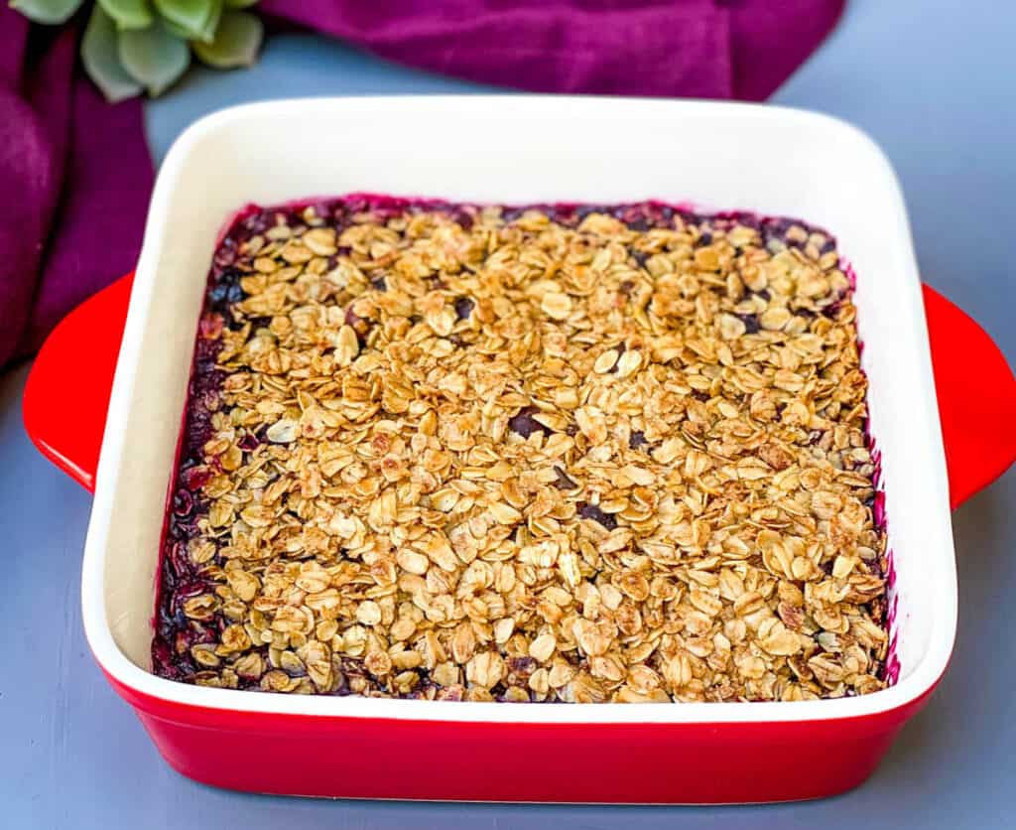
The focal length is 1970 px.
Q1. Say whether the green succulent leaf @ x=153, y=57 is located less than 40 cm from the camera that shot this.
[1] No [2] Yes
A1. 1

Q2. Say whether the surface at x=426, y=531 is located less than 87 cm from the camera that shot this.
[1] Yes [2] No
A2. 1

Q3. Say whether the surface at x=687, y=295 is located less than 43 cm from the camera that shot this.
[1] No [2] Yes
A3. 1

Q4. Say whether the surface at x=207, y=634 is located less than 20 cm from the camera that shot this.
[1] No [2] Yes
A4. 1

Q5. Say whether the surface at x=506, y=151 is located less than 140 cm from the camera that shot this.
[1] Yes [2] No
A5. 1

